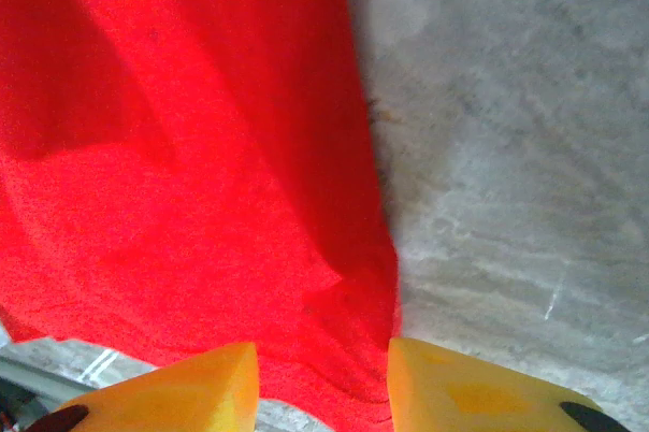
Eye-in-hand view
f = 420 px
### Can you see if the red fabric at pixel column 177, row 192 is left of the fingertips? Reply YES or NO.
YES

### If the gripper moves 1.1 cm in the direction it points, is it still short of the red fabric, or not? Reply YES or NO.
YES

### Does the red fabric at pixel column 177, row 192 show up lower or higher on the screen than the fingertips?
higher

